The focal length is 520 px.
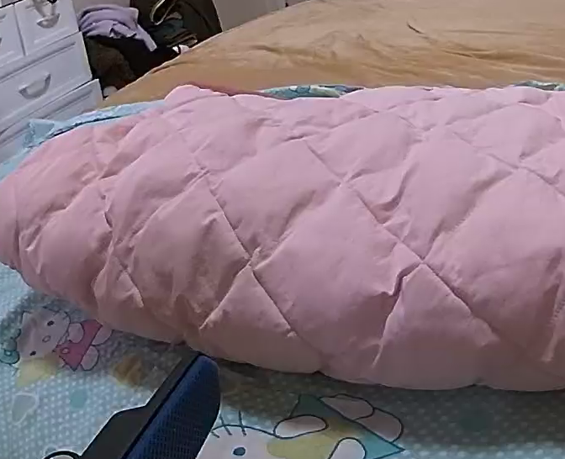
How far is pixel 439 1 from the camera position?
1421 mm

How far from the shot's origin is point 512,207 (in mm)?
229

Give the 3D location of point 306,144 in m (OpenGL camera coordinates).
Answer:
(0.015, 0.054, -0.329)

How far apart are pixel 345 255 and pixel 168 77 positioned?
949 mm

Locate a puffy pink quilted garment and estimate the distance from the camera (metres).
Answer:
(399, 236), 0.248 metres

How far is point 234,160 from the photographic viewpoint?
1.063ft

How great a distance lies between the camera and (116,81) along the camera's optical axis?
1.874 meters

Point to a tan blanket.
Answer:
(517,34)

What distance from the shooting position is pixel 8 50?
1.501m

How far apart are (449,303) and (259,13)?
3.649m

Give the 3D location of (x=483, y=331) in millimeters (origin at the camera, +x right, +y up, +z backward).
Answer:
(87, -46, -213)

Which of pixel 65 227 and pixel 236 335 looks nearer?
pixel 236 335

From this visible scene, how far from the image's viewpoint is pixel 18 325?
0.409 metres

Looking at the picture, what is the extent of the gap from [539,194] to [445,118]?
0.349ft

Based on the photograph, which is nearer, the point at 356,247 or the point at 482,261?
the point at 482,261

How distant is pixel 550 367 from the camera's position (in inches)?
8.11

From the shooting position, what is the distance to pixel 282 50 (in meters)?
1.079

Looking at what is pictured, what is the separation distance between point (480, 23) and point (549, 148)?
37.18 inches

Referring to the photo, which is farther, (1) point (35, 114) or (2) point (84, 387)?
(1) point (35, 114)
